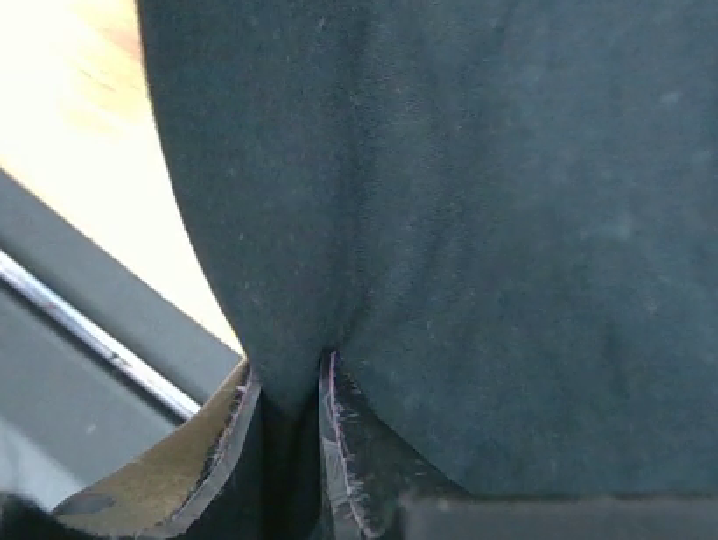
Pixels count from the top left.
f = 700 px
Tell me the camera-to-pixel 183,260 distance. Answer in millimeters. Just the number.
213

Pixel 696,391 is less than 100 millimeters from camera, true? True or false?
false

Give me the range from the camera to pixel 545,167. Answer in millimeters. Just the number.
198

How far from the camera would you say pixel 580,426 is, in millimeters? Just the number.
207

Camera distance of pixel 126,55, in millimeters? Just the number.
203

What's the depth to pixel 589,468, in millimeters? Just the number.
208

